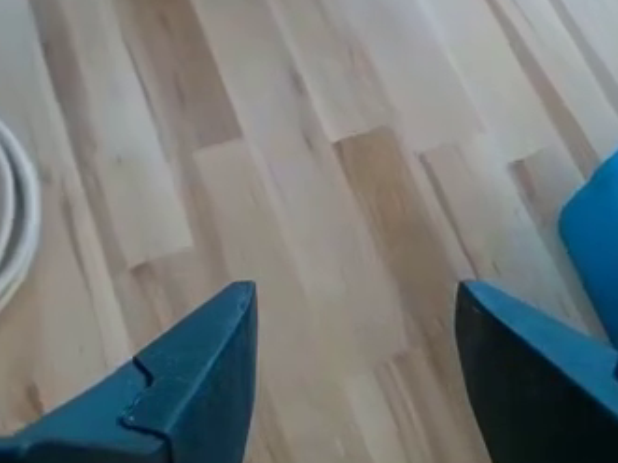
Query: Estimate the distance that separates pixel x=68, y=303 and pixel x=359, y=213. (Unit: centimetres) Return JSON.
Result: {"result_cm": 15.4}
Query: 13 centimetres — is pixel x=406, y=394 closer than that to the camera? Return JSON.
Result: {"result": false}
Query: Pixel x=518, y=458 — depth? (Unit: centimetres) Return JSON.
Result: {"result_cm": 8.4}
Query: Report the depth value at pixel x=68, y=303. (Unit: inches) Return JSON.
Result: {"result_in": 11.6}
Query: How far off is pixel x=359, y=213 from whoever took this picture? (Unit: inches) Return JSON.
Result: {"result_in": 12.9}
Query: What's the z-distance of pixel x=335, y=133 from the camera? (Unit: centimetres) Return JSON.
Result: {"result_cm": 34.0}
